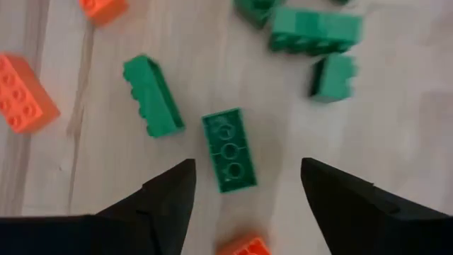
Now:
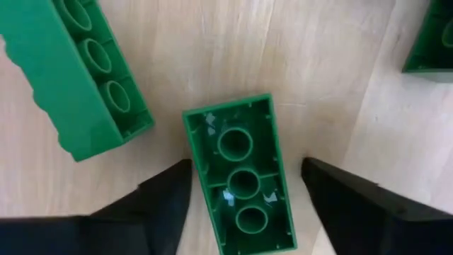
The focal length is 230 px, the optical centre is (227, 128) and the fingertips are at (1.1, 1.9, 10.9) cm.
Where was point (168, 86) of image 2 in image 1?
[194, 109]
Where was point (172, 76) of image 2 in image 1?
[196, 105]
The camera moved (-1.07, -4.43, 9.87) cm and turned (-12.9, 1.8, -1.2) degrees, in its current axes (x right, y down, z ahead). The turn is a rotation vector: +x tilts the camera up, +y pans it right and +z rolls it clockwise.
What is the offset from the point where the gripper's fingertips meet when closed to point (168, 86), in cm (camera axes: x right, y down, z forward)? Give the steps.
In image 1: (194, 109)
Lens distortion: small
With the camera's turn undone = (194, 109) rotated by (12.9, -1.8, 1.2) degrees = (186, 54)
Parallax in y = 54 − 86 = -32 px
Pixels from centre = 54 − 128 = -74 px
Depth = (focal length × move down − pixels from centre × move ahead) / parallax = (230 × (-4.43) − (-74) × 9.87) / (-32) = (-1018.9 − (-730.38)) / (-32) = -288.52 / (-32) = 9.0 cm
Right of the camera = (x − centre x) × depth / focal length = (168 − 227) × 9.0 / 230 = -2.3 cm
Down from the camera = (y − centre y) × depth / focal length = (86 − 128) × 9.0 / 230 = -1.6 cm
Offset = (right, down, depth) − fingertips = (-2.3, -1.6, 9.0) − (1.1, 1.9, 10.9) = (-3.4, -3.5, -1.9) cm
Would the fingertips close on that exact spot? no
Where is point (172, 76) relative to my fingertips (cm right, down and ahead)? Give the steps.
In image 1: (196, 105)
Lens distortion: small
With the camera's turn undone = (196, 105) rotated by (12.9, -1.8, 1.2) degrees = (188, 50)
Parallax in y = 50 − 76 = -26 px
Pixels from centre = 50 − 128 = -78 px
Depth = (focal length × move down − pixels from centre × move ahead) / parallax = (230 × (-4.43) − (-78) × 9.87) / (-26) = (-1018.9 − (-769.86)) / (-26) = -249.04 / (-26) = 9.6 cm
Right of the camera = (x − centre x) × depth / focal length = (172 − 227) × 9.6 / 230 = -2.3 cm
Down from the camera = (y − centre y) × depth / focal length = (76 − 128) × 9.6 / 230 = -2.2 cm
Offset = (right, down, depth) − fingertips = (-2.3, -2.2, 9.6) − (1.1, 1.9, 10.9) = (-3.4, -4.1, -1.3) cm
Would the fingertips close on that exact spot? no
